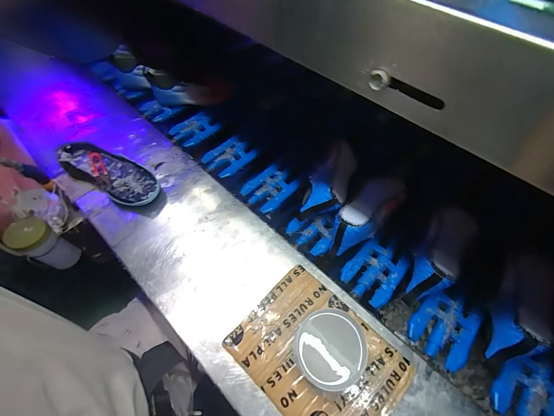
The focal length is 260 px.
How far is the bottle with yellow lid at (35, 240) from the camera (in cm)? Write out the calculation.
Edges: (5, 229), (81, 255)
Physical size ≈ 18.4 cm
Apparent size = √((81 - 5)² + (255 - 229)²) = 80 px
Distance from the camera = focal length × physical size / apparent size = 260 × 18.4 / 80 = 59.8 cm
